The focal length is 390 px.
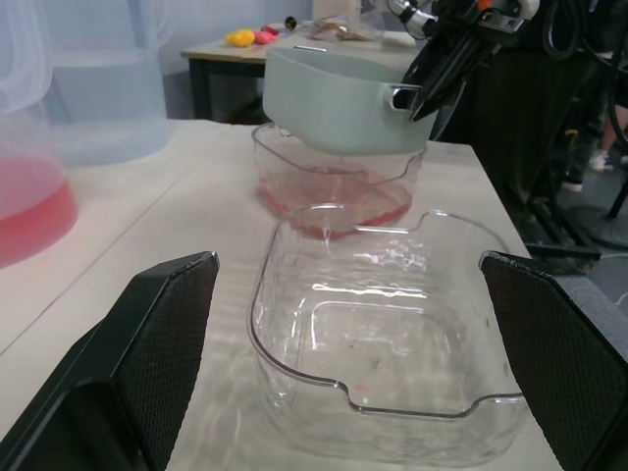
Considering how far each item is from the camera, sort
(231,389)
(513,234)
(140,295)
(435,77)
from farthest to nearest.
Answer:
1. (513,234)
2. (435,77)
3. (231,389)
4. (140,295)

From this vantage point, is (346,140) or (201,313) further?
(346,140)

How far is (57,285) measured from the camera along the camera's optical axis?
316 millimetres

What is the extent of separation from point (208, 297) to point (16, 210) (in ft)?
1.09

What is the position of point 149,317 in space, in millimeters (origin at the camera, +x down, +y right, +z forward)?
(13, -28, 64)

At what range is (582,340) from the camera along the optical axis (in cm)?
6.4

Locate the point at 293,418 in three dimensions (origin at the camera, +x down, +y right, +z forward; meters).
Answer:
(0.105, -0.012, 0.222)

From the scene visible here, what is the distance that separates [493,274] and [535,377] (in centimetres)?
2.7

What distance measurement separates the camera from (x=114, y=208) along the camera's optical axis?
42.4cm

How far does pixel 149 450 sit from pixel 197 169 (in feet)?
1.61

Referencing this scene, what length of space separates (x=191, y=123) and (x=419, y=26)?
0.44 meters

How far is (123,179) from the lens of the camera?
0.48 metres

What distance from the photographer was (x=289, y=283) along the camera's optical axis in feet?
1.02

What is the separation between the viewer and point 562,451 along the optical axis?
0.223 ft

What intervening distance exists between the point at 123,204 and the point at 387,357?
33.5 centimetres

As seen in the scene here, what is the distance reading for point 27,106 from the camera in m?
0.31

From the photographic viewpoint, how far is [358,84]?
29.8cm

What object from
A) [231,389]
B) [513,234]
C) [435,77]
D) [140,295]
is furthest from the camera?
[513,234]

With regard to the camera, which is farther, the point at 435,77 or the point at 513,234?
the point at 513,234

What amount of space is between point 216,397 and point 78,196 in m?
0.33

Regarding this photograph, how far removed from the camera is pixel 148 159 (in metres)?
0.54

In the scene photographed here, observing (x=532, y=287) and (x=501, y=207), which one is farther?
(x=501, y=207)

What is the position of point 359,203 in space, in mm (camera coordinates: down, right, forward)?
(-32, 42, 364)
